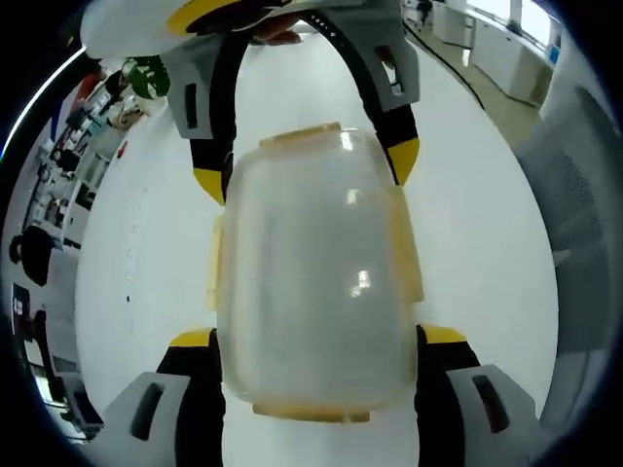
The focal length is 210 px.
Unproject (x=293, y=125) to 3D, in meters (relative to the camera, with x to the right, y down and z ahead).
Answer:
(-0.031, -0.142, 0.244)

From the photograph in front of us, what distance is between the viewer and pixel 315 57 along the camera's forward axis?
12.83 inches

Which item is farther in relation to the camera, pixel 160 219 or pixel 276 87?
pixel 276 87

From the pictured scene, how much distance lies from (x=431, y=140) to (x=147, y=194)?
0.46 meters

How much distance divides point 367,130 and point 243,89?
0.30 meters

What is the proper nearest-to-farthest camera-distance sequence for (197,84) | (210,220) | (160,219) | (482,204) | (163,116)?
(197,84) < (482,204) < (210,220) < (160,219) < (163,116)

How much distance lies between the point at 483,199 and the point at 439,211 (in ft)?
0.19

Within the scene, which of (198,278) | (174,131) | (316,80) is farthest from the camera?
(174,131)

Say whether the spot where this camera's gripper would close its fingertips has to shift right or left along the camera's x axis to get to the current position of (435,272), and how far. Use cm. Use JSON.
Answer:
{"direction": "right", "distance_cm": 10.1}

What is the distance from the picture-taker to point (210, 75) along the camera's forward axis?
0.07m

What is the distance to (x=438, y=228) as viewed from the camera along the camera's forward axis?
162 mm

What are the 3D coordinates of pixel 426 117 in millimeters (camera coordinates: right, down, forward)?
(141, -150, 207)

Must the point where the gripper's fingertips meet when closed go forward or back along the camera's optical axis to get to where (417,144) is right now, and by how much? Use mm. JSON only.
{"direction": "back", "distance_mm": 20}

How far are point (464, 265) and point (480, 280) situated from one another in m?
0.02

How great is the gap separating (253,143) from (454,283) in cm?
27.9

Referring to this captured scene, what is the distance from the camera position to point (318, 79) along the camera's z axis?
0.925ft

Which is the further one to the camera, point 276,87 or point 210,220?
point 276,87

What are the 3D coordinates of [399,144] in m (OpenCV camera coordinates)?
(0.048, -0.052, 0.105)

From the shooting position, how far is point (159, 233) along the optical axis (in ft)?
0.78

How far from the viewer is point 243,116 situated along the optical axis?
0.28 m

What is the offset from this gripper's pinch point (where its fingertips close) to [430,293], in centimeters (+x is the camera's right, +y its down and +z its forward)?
(9.5, -0.2, 2.1)

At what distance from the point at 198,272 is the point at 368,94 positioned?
8.81 inches

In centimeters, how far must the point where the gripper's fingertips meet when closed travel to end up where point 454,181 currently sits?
18.3

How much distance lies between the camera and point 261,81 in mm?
327

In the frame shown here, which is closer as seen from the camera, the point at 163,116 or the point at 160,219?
the point at 160,219

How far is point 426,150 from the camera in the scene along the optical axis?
19.0 cm

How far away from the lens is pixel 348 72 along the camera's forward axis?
0.28 m
